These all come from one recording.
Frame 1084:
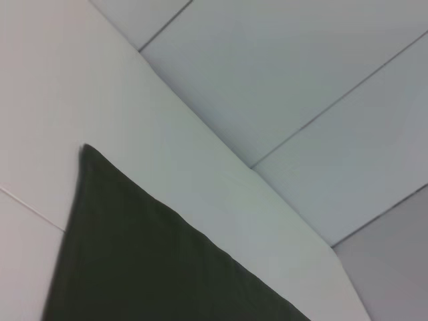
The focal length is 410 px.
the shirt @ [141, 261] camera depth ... 0.369 m
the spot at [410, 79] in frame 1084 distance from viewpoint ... 0.909 m
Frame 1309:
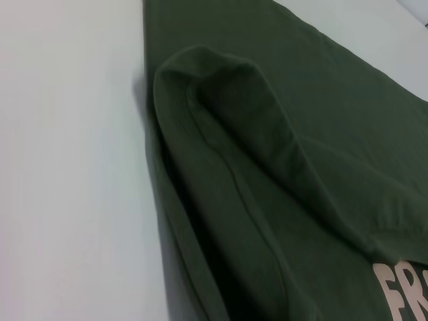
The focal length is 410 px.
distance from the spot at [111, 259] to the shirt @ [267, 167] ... 0.140 m
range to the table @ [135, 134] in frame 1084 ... 0.550 m
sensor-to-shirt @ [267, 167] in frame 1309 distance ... 0.284 m
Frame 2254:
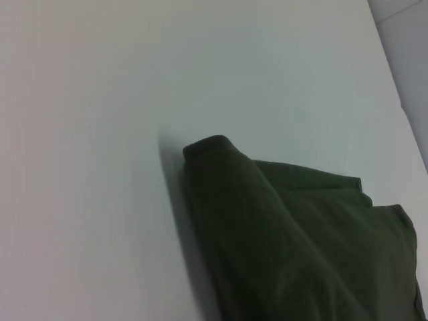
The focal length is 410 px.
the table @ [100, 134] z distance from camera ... 0.171 m
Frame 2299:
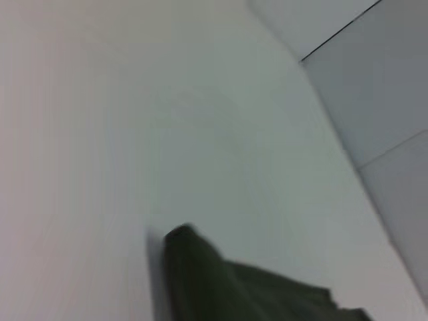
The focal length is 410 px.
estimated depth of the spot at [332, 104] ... 1.047 m
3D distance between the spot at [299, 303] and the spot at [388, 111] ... 0.705 m
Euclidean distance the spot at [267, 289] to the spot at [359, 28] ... 0.910 m
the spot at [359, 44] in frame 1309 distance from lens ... 0.584 m
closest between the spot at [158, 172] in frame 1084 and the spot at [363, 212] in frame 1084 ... The spot at [158, 172] in frame 1084
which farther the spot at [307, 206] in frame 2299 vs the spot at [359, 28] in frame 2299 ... The spot at [359, 28] in frame 2299
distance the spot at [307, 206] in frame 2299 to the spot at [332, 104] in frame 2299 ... 0.575 m
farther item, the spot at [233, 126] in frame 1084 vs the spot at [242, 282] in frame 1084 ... The spot at [233, 126] in frame 1084
